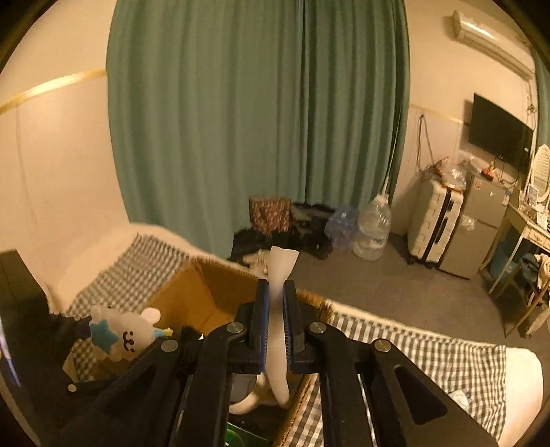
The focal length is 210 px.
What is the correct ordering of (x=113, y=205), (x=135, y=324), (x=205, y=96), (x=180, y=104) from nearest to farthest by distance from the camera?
1. (x=135, y=324)
2. (x=113, y=205)
3. (x=180, y=104)
4. (x=205, y=96)

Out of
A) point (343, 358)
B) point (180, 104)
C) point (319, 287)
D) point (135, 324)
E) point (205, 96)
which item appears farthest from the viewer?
point (319, 287)

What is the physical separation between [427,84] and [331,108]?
890mm

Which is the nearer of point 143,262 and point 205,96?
point 143,262

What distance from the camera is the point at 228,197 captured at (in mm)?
1225

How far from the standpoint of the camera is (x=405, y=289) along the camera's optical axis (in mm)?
1177

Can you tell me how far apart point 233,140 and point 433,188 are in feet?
4.254

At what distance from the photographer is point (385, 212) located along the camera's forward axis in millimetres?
1263

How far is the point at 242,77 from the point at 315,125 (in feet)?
2.945

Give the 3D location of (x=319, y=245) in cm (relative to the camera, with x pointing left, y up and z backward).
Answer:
(-31.6, -10.3, -148.2)

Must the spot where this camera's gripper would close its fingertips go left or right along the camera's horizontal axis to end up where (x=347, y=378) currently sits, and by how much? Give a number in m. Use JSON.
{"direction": "right", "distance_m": 0.020}

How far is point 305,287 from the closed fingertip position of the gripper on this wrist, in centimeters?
114.3

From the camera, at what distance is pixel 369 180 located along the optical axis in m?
1.702

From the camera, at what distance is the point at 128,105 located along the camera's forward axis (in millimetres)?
537

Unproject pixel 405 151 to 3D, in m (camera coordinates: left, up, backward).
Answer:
(-1.058, 0.645, -1.395)

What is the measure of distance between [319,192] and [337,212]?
19.08 inches

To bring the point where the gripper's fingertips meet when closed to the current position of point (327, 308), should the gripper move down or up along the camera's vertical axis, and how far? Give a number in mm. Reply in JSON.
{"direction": "down", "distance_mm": 59}

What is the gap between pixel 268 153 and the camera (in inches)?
59.03

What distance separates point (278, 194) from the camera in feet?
6.084

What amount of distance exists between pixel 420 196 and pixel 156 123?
1738mm

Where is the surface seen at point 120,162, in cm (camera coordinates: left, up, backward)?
(58.4, 25.9, -61.3)

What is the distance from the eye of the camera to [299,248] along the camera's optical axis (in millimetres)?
1476

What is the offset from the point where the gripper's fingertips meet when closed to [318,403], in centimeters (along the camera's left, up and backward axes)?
(-6.5, -22.8, -11.1)

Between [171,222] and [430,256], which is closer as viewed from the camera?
[171,222]

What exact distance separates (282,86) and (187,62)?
91.8 centimetres

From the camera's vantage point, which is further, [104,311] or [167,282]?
[167,282]

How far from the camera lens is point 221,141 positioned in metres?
0.996
